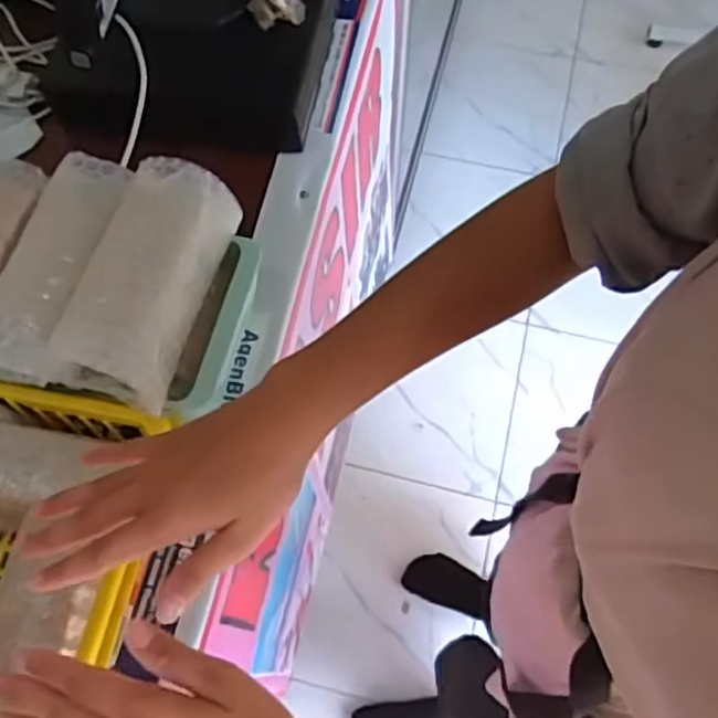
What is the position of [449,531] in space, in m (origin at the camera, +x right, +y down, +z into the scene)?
(0.168, 0.322, 1.292)

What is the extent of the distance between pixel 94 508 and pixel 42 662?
7.6cm

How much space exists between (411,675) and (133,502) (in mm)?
971

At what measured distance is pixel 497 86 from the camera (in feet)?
5.327

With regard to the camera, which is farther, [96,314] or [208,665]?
[96,314]

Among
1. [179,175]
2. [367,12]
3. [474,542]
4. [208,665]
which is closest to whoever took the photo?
[208,665]

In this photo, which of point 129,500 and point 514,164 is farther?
point 514,164

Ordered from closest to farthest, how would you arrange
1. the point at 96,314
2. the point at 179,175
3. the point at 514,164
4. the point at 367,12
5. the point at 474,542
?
the point at 96,314 < the point at 179,175 < the point at 367,12 < the point at 474,542 < the point at 514,164

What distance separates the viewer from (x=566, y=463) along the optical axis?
51.8cm

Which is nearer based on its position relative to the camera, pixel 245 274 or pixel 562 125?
pixel 245 274

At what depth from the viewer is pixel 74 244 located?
457 millimetres

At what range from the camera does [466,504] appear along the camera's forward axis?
1315 millimetres

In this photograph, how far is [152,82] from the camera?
2.062 feet

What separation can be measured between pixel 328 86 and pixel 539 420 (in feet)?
2.851

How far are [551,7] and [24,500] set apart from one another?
1748 millimetres

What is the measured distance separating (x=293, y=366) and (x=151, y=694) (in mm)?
175

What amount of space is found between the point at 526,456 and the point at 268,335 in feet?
2.893

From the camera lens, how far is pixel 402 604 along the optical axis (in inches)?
48.47

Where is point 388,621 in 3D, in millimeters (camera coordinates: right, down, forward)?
(52, 464, 1227)

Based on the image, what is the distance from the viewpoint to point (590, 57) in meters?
1.681

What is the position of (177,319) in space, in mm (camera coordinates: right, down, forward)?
(-118, -25, 450)

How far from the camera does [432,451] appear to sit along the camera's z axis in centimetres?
133.0

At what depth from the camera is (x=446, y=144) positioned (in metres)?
1.577
